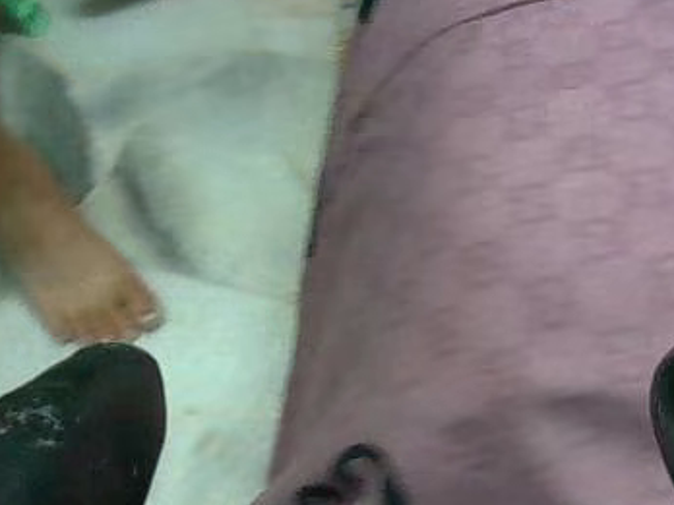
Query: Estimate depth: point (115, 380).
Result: Approximately 8.5 cm
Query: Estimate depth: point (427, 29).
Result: Approximately 30.5 cm
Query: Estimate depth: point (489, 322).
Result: Approximately 21.4 cm
